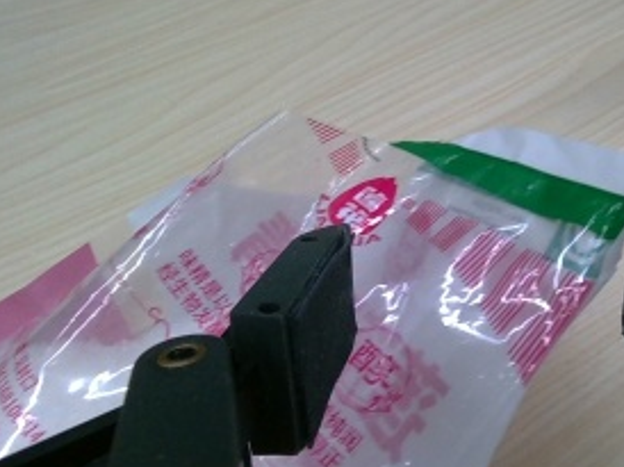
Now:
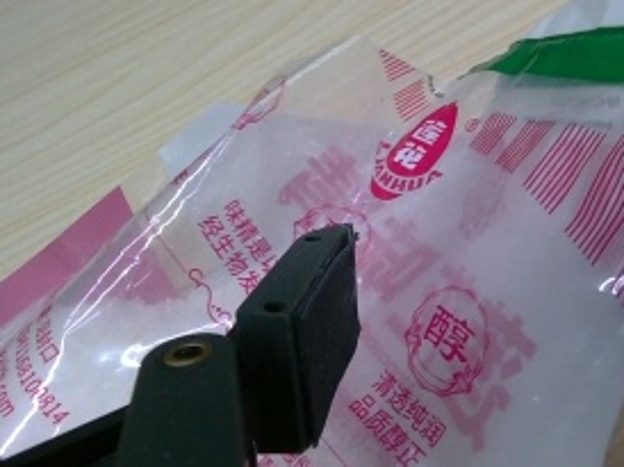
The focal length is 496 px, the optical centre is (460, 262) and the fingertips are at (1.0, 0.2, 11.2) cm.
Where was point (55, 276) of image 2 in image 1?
[18, 323]
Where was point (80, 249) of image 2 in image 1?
[47, 297]
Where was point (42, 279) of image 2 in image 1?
[7, 321]
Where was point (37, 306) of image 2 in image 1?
[1, 347]
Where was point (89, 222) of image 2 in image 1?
[57, 273]
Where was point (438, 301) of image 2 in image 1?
[367, 336]
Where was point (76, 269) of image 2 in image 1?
[43, 314]
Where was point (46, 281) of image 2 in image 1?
[9, 327]
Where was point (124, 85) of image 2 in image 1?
[79, 139]
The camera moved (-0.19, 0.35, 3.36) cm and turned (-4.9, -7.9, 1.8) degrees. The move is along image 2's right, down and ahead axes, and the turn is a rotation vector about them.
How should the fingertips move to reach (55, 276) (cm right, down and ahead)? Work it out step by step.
In image 1: (18, 323)
Lens distortion: small
Corrected for the turn = (18, 323) rotated by (4.9, 7.9, -1.8) degrees = (132, 288)
Shift in x = 132 - 55 = 77 px
Pixels from centre = 132 - 460 = -328 px
Depth = (focal length * move right - pixels from centre * move ahead) / shift = (496 * (-0.19) - (-328) * 3.36) / 77 = (-94.24 - (-1102.08)) / 77 = 1007.84 / 77 = 13.1 cm
Right of the camera = (x - centre x) * depth / focal length = (55 - 460) * 13.1 / 496 = -10.7 cm
Down from the camera = (y - centre y) * depth / focal length = (276 - 262) * 13.1 / 496 = 0.4 cm
Offset = (right, down, depth) - fingertips = (-10.7, 0.4, 13.1) - (1.0, 0.2, 11.2) = (-11.7, 0.2, 1.9) cm
If I closed now, would that point be between the fingertips? no
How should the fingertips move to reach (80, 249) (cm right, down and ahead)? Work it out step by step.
In image 1: (47, 297)
Lens distortion: small
Corrected for the turn = (47, 297) rotated by (4.9, 7.9, -1.8) degrees = (153, 264)
Shift in x = 153 - 80 = 73 px
Pixels from centre = 153 - 460 = -307 px
Depth = (focal length * move right - pixels from centre * move ahead) / shift = (496 * (-0.19) - (-307) * 3.36) / 73 = (-94.24 - (-1031.52)) / 73 = 937.28 / 73 = 12.8 cm
Right of the camera = (x - centre x) * depth / focal length = (80 - 460) * 12.8 / 496 = -9.8 cm
Down from the camera = (y - centre y) * depth / focal length = (249 - 262) * 12.8 / 496 = -0.3 cm
Offset = (right, down, depth) - fingertips = (-9.8, -0.3, 12.8) - (1.0, 0.2, 11.2) = (-10.8, -0.5, 1.6) cm
If I closed now, would that point be between the fingertips? no
